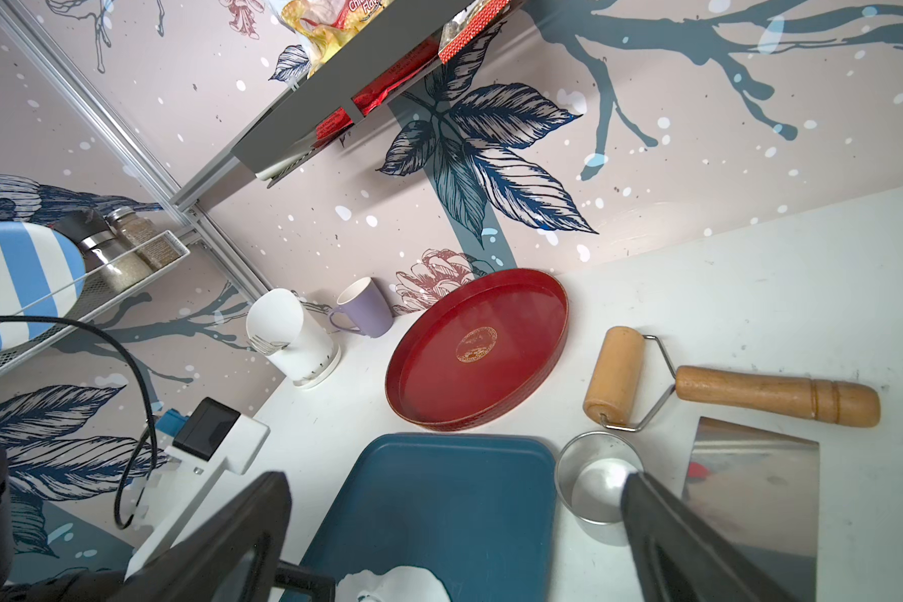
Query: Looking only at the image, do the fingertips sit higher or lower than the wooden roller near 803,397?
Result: Lower.
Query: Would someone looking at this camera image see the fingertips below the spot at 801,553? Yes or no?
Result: No.
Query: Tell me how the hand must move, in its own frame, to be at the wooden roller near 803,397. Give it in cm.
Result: 24.9 cm right, 8.4 cm down, 12.8 cm forward.
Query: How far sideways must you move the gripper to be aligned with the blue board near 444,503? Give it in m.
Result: 0.012 m left.
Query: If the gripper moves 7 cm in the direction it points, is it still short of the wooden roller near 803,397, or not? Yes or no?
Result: Yes.
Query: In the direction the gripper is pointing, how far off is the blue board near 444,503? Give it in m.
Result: 0.159 m.
